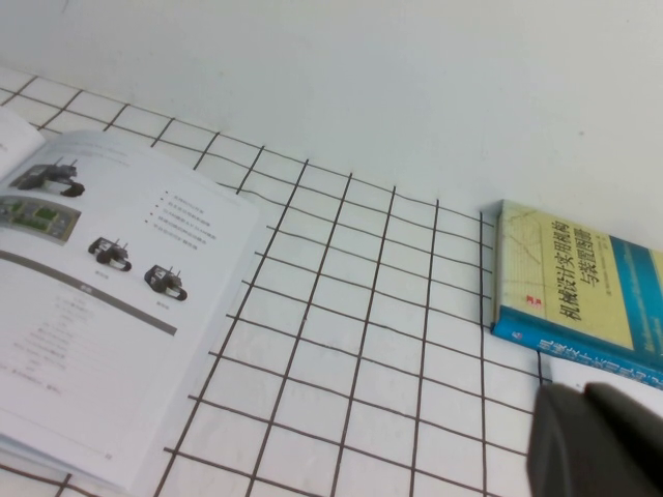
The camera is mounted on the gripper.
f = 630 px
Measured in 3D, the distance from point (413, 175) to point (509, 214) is 0.101 m.
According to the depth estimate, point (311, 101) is 0.597 m from the camera.
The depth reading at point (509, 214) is 0.618 m.
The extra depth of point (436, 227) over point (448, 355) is 0.119 m.
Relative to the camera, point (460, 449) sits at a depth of 0.426 m.
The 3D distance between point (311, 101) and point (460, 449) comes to 0.344 m.
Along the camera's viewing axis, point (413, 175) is 0.633 m out.
